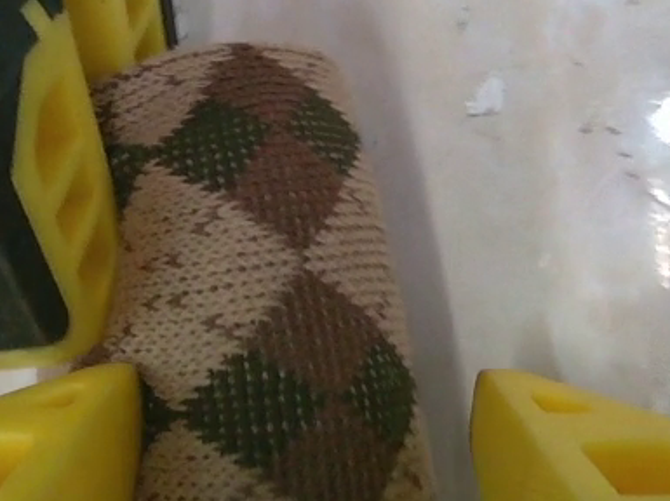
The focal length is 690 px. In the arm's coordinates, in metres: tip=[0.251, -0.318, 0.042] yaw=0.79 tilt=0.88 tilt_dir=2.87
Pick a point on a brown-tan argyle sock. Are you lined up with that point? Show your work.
Brown-tan argyle sock: at (263, 322)
Going straight down, the gripper lands at: (307, 401)
Offset right in the image: about -0.001 m
Offset up in the image: about 0.011 m
Image right, in the arm's axes = (cos(yaw), sin(yaw)) = (cos(0.79), sin(0.79)) = (0.704, 0.710)
Image up, in the arm's axes = (-sin(yaw), cos(yaw)) = (-0.710, 0.704)
Move = offset right * image right + offset up * image up = -0.001 * (0.704, 0.710) + 0.011 * (-0.710, 0.704) = (-0.009, 0.007) m
Target = tip + move = (0.251, -0.318) + (-0.009, 0.007) = (0.242, -0.311) m
Length of the move = sqrt((-0.009)^2 + 0.007^2) = 0.011 m
Lined up (within 0.02 m)? 0.011 < 0.02, so yes
